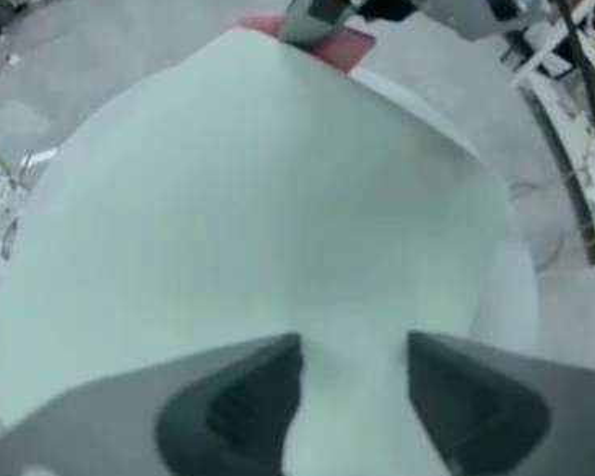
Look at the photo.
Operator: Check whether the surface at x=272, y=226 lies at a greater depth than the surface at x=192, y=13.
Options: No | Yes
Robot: No
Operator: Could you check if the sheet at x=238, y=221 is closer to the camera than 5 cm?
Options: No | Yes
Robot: No
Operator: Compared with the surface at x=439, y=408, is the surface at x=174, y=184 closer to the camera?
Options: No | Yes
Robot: No
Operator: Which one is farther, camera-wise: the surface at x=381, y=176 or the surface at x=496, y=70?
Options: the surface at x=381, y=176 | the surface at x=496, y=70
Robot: the surface at x=496, y=70
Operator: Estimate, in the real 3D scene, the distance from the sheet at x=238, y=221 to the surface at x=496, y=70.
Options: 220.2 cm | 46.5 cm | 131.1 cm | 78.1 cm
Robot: 220.2 cm
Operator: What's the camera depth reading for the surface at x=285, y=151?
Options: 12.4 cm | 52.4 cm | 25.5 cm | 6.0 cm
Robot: 12.4 cm
